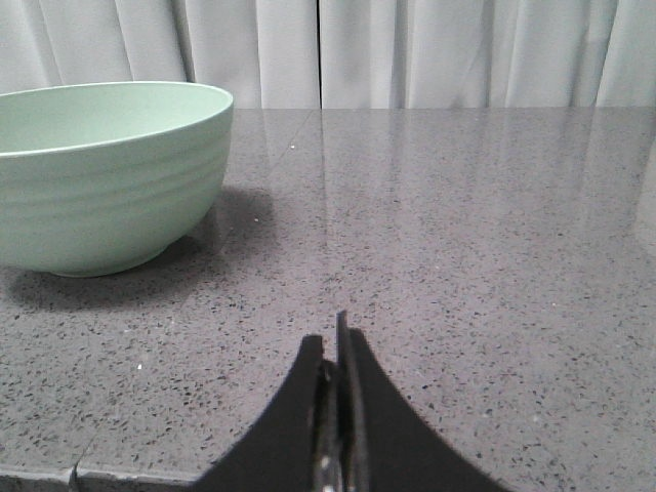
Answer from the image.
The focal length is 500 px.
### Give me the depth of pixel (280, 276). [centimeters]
Depth: 31.4 cm.

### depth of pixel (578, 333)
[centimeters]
Around 25.5 cm.

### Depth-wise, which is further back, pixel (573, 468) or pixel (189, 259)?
Looks like pixel (189, 259).

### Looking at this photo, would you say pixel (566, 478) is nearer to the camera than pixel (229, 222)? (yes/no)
yes

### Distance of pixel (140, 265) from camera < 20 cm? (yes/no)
no

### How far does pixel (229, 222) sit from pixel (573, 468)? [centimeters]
About 27.8 cm, straight-line.

